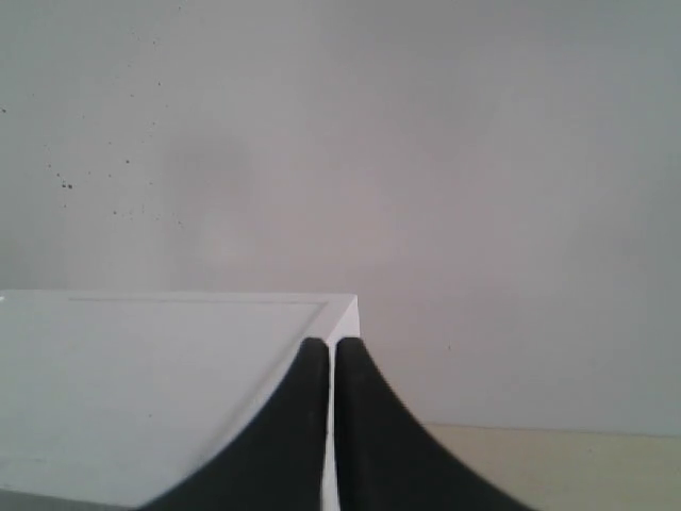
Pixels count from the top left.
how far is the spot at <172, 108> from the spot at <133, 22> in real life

roughly 10.9cm

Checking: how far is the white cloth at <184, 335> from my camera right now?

I can't spot any white cloth.

